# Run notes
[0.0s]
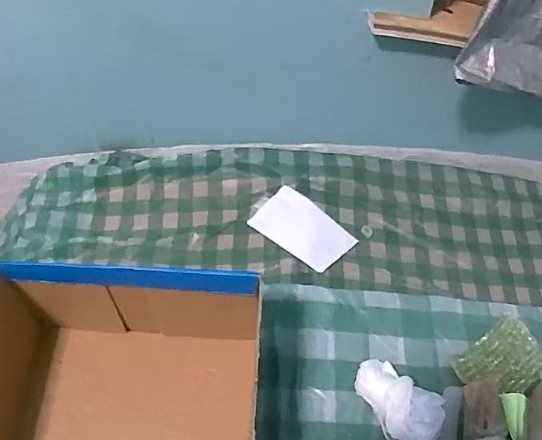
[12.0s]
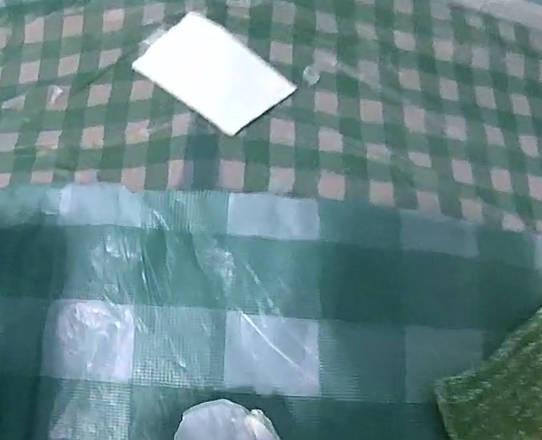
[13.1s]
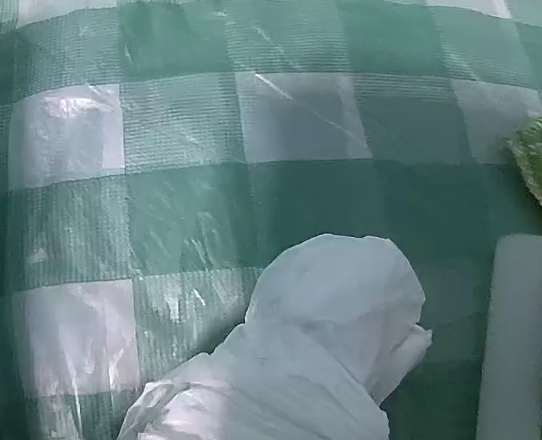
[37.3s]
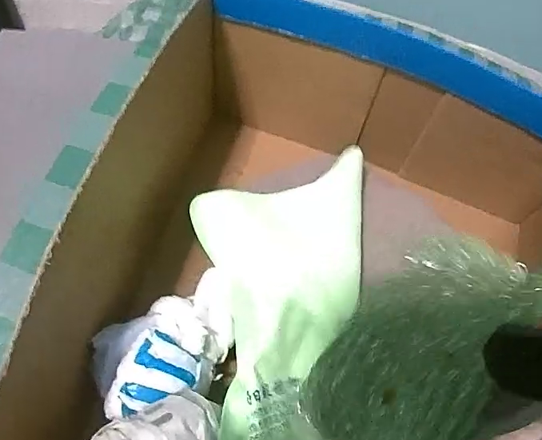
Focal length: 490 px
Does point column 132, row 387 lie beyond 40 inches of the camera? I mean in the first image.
no
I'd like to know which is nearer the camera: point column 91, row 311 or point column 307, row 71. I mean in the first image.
point column 91, row 311
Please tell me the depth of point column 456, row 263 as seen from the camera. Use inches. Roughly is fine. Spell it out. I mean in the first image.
thirty-six inches
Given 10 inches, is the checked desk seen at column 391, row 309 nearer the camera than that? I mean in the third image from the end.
yes
